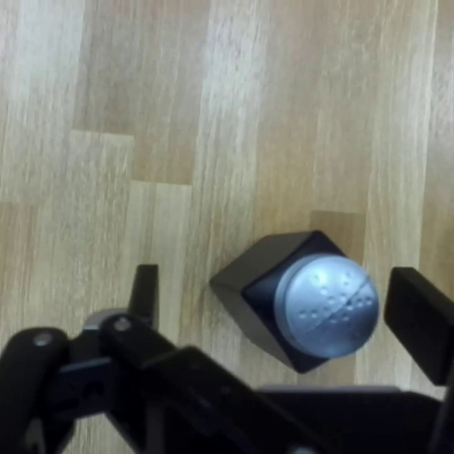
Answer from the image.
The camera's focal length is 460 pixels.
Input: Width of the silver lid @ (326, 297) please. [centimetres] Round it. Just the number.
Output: 3
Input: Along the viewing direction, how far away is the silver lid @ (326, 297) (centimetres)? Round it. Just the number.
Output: 13
